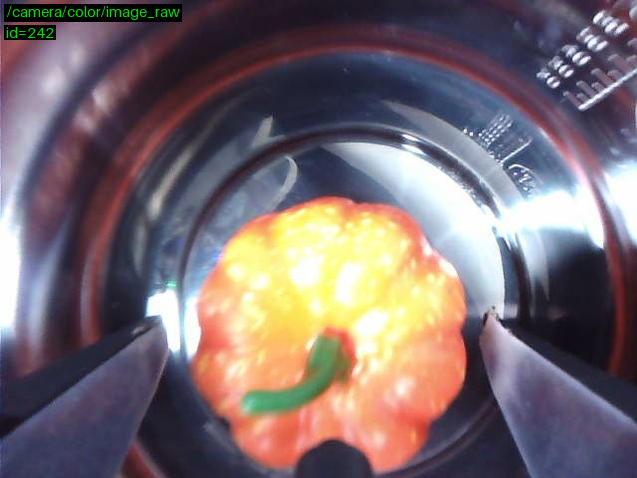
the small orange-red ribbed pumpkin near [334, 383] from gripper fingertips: 3 cm.
